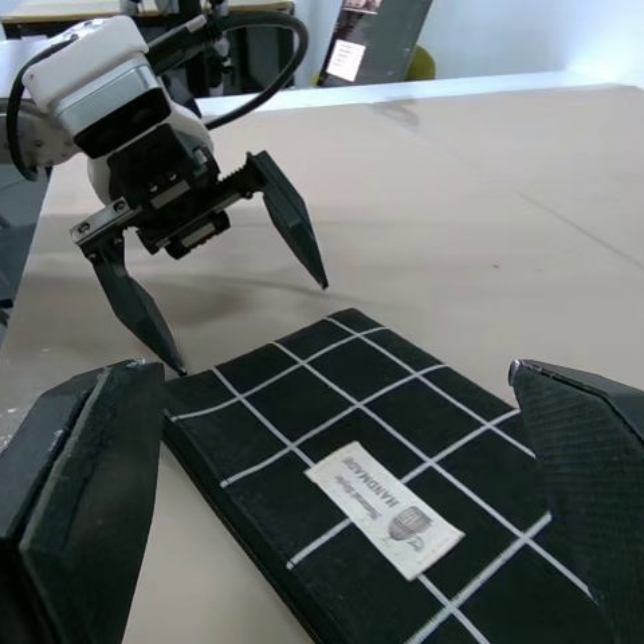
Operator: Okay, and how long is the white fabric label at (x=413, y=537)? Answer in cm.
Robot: 5.3 cm
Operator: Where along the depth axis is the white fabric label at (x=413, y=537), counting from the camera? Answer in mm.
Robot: 170 mm
